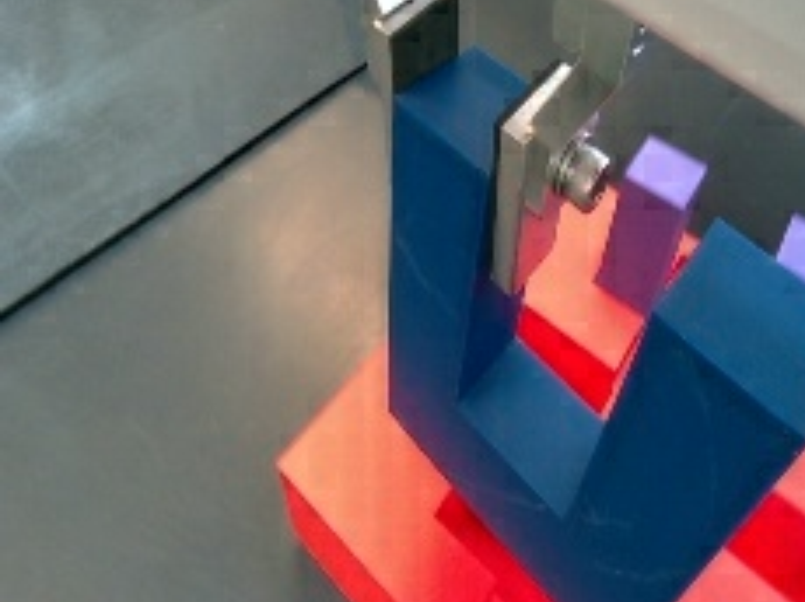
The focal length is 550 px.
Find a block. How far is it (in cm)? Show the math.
Location: (659, 194)
Endpoints: (617, 214), (680, 236)
Size in pixels = sqrt((680 - 617)^2 + (236 - 214)^2) = 67 px
Actual size: about 3.0 cm
Distance from the camera = focal length * actual size / size in pixels = 550 * 3.0 / 67 = 24.6 cm
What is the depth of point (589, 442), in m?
0.160
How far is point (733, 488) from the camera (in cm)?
10.4
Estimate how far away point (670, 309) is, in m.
0.103
